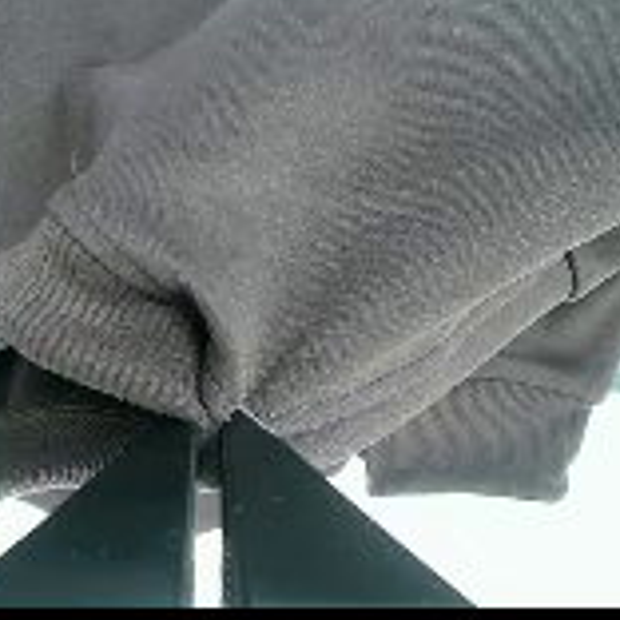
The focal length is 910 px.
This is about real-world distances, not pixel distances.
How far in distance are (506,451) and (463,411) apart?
2.8 cm

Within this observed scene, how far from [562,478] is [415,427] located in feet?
0.235

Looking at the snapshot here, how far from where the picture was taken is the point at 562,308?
0.412 meters

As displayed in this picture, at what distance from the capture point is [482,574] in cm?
45.4

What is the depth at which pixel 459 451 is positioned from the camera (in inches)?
16.44

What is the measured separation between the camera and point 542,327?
41.2cm

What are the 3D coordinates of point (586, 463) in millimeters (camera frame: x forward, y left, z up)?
(445, -128, -72)

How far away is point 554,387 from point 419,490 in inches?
2.95

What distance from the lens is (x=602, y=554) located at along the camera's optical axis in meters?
0.461

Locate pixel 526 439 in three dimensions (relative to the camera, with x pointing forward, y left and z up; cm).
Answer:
(42.0, -9.6, -5.8)

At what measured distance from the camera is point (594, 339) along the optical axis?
41.4 centimetres

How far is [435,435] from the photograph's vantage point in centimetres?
41.5

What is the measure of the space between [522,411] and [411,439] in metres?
0.050

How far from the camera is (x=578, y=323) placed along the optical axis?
413mm

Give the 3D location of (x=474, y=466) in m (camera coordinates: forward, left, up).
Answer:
(0.420, -0.073, -0.071)

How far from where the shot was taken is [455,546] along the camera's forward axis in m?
0.446
